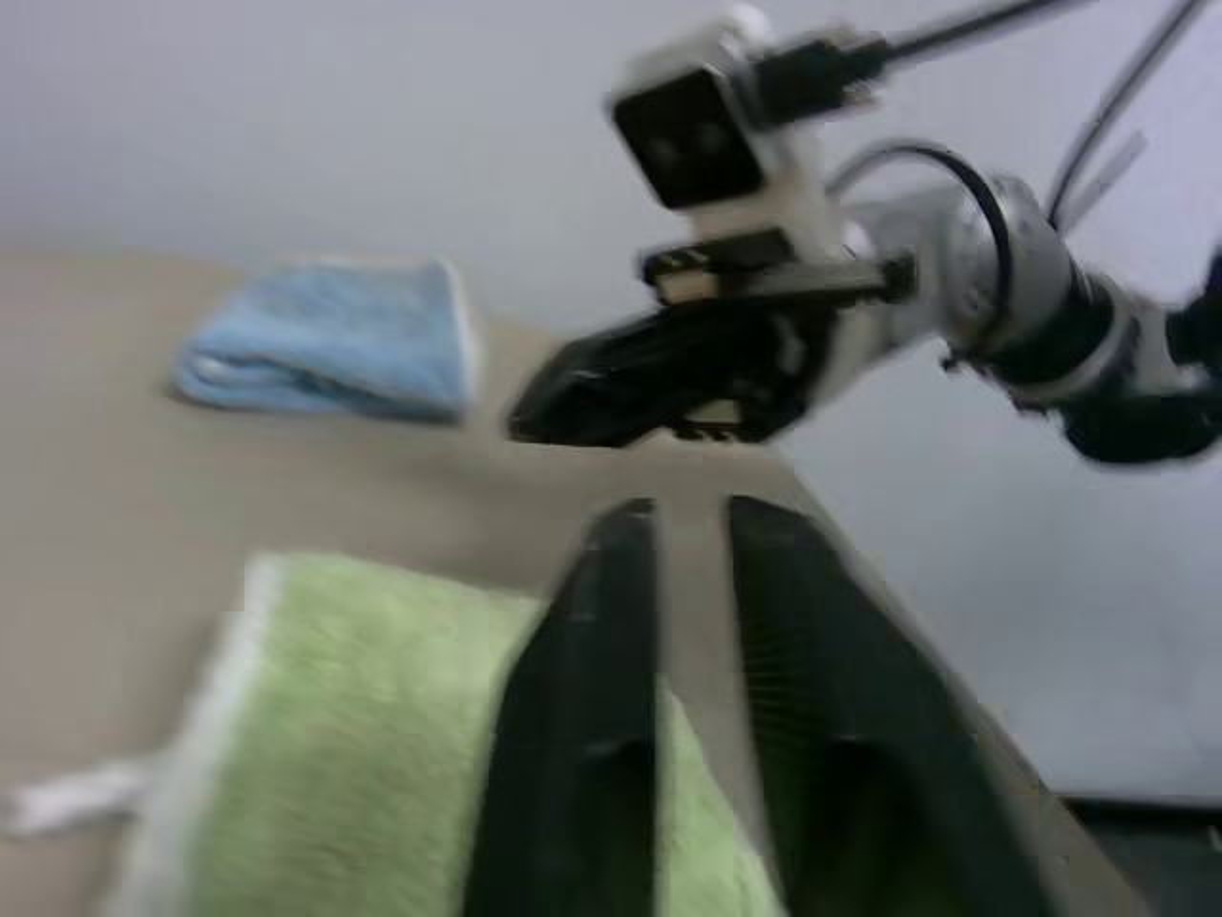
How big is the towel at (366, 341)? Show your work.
Actual size ≈ 13.5 cm
Edge pixels: (188, 341), (476, 341)
Size in pixels = 476 - 188 = 288 px
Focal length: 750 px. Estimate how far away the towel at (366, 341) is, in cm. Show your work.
Depth = focal length * actual size / size in pixels = 750 * 13.5 / 288 = 35.2 cm
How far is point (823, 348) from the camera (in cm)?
23.1
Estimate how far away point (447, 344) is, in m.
0.385
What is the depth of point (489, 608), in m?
0.228
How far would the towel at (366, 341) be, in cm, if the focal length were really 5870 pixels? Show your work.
Depth = focal length * actual size / size in pixels = 5870 * 13.5 / 288 = 275.2 cm
